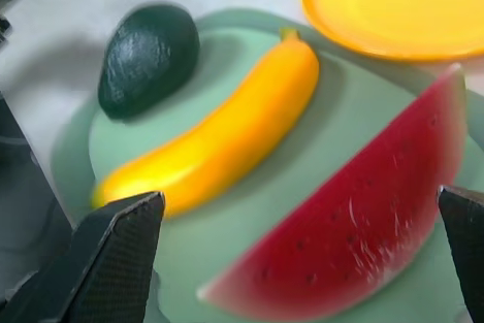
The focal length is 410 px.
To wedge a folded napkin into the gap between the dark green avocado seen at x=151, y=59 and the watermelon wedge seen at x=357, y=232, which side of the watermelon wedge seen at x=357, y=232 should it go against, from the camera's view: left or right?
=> Left
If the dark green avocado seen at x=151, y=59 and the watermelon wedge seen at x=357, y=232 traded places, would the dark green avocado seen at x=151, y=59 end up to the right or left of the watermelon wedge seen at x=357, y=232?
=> Right
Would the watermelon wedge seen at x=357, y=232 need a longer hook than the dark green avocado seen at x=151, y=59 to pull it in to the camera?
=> No
